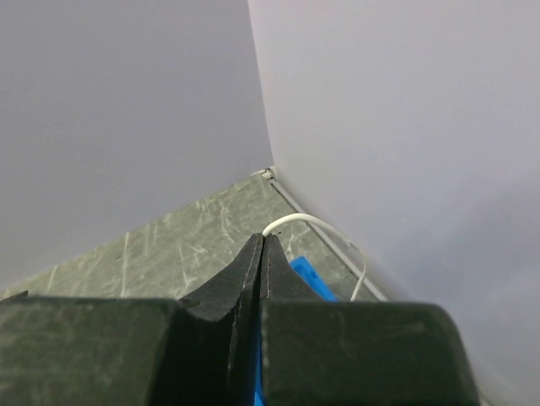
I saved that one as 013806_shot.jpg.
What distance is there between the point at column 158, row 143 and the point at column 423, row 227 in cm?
48.9 centimetres.

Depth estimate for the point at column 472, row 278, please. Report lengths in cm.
38.8 centimetres.

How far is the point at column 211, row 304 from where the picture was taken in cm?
7.5 centimetres.

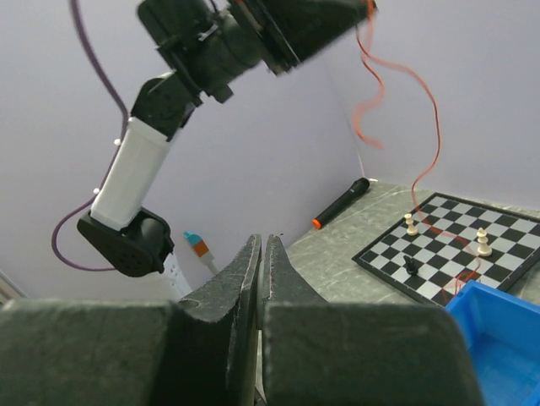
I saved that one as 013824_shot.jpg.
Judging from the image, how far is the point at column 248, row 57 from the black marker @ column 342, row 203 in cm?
78.1 centimetres.

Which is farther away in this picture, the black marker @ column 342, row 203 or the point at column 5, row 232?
The black marker @ column 342, row 203.

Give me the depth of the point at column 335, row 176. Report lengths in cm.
113.1 centimetres.

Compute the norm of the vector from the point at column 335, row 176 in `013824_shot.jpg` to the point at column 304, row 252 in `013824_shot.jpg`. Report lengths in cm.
30.3 centimetres.

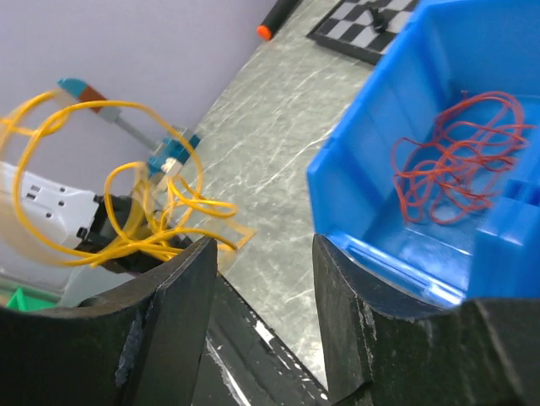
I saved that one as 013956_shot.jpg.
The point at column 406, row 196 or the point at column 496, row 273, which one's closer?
The point at column 496, row 273.

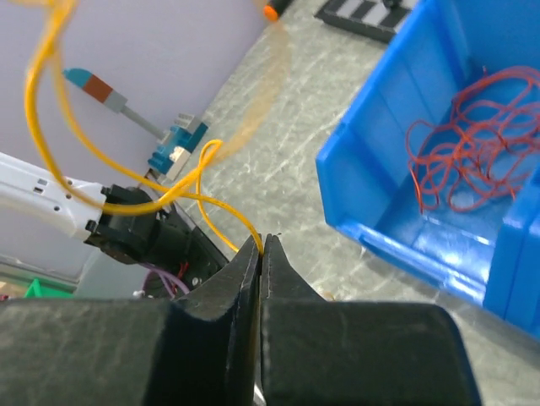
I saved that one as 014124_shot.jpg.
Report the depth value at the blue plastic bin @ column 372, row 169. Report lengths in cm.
30.2 centimetres.

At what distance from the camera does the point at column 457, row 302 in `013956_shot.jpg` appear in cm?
21.8 centimetres.

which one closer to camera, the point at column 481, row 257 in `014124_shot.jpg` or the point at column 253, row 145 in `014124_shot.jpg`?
The point at column 481, row 257 in `014124_shot.jpg`.

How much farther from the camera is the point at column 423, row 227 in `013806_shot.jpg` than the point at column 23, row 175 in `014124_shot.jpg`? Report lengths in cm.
6.9 centimetres.

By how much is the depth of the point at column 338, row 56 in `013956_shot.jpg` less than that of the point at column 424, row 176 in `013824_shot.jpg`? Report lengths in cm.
42.9 centimetres.

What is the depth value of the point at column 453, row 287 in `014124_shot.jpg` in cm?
21.8 centimetres.

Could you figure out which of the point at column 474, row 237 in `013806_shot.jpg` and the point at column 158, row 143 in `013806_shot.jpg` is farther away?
The point at column 158, row 143 in `013806_shot.jpg`.

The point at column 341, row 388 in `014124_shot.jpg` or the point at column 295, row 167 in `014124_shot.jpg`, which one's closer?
The point at column 341, row 388 in `014124_shot.jpg`.

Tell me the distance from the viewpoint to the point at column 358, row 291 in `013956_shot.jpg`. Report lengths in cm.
8.4 centimetres.

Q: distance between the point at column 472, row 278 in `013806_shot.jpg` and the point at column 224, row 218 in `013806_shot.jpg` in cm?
47.0 centimetres.

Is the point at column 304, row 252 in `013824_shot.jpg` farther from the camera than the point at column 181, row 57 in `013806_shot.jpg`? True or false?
True.

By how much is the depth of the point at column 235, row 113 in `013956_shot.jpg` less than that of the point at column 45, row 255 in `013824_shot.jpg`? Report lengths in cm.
9.9 centimetres.

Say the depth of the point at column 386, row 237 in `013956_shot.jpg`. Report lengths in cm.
33.1 centimetres.

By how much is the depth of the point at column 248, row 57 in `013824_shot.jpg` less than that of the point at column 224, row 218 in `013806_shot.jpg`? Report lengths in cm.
36.1 centimetres.

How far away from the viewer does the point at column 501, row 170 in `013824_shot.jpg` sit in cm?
76.0 centimetres.

